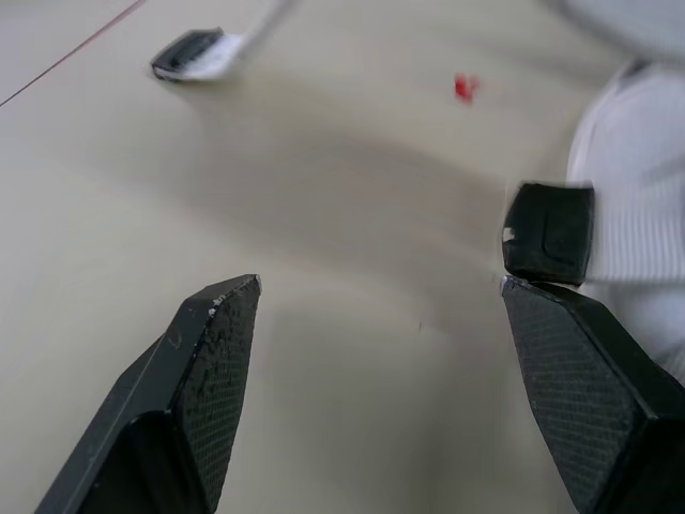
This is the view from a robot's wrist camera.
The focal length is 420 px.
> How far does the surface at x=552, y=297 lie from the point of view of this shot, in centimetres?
about 7.9 cm
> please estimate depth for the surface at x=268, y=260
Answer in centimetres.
about 11.4 cm
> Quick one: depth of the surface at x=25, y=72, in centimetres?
about 15.1 cm
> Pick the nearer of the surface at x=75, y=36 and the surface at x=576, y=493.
the surface at x=576, y=493
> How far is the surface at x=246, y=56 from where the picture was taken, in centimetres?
about 16.0 cm
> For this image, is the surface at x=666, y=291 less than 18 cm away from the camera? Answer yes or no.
yes
